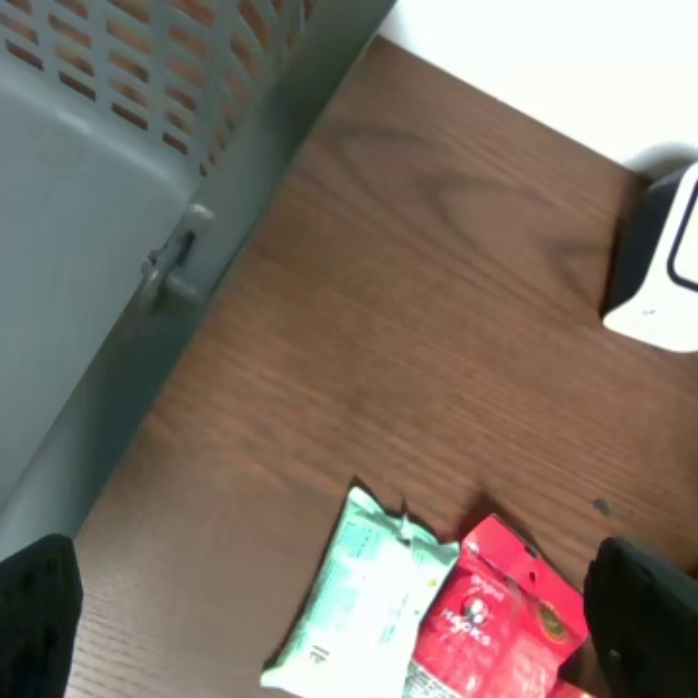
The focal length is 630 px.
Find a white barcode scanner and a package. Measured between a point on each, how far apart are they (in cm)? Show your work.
White barcode scanner: at (697, 241), depth ≈ 44.4 cm
Package: at (386, 569), depth ≈ 39.8 cm
Gap in the image plane ≈ 31.1 cm
Depth gap = 44.4 − 39.8 = 4.6 cm
Total distance = √(gap in the image plane² + depth gap²) = √(31.1² + 4.6²) = 31.4 cm
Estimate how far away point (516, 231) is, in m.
0.496
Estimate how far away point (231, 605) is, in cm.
39.8
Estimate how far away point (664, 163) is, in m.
0.515
